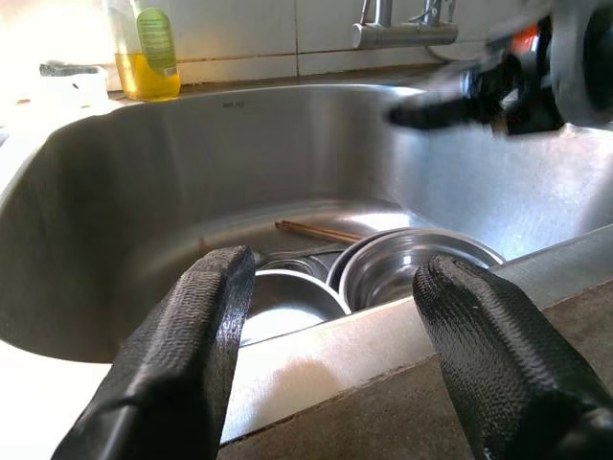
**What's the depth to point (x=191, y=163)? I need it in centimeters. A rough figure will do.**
About 51cm from the camera.

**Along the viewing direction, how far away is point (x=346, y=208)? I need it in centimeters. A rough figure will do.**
Estimated at 60cm.

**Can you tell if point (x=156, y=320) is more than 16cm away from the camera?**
No.

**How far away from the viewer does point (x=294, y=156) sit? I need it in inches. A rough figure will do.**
Roughly 22in.

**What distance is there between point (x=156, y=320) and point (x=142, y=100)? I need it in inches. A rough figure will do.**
18in

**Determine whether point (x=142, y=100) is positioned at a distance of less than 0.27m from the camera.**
No.

